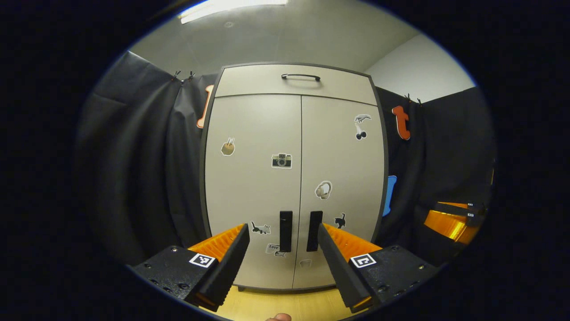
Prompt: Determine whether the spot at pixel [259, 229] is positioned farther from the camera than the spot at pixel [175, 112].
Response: No

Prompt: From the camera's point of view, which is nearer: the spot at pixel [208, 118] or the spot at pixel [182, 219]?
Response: spot at pixel [208, 118]

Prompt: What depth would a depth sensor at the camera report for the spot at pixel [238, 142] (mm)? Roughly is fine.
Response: 326

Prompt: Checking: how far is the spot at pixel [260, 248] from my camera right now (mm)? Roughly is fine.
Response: 328

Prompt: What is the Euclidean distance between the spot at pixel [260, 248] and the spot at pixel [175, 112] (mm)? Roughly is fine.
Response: 876

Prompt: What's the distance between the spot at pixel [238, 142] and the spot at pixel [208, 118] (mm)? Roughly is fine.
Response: 123

